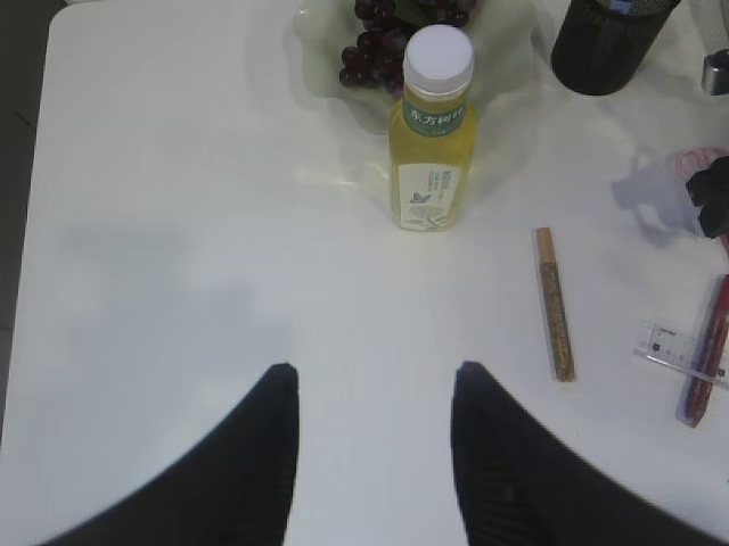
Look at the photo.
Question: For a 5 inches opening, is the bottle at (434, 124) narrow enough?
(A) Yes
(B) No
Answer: A

